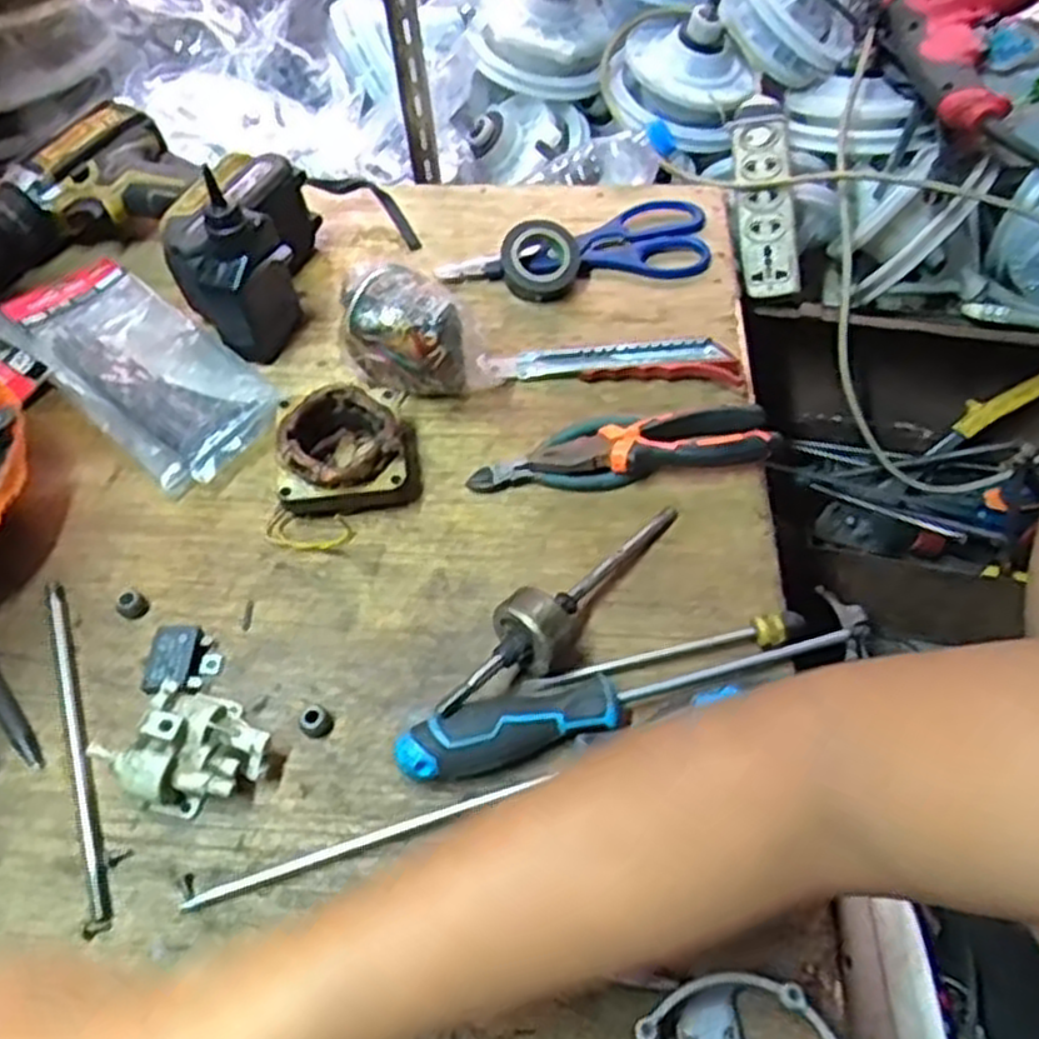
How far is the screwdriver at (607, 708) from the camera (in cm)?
49.2
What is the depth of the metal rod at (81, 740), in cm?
48.4
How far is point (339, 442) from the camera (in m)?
0.55
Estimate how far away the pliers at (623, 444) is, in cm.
59.2
